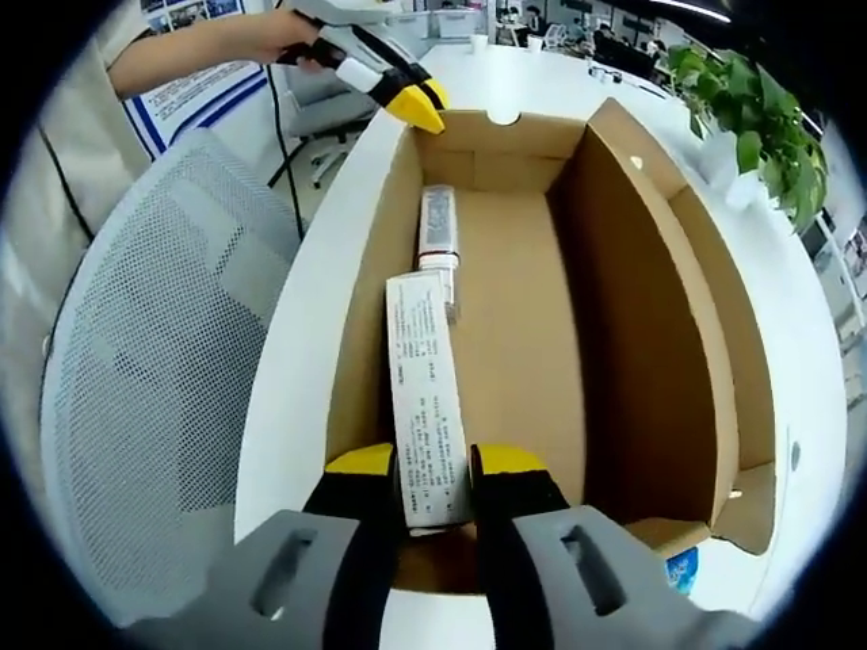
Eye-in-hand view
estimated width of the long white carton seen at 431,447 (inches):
1.0
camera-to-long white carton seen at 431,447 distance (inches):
4.0
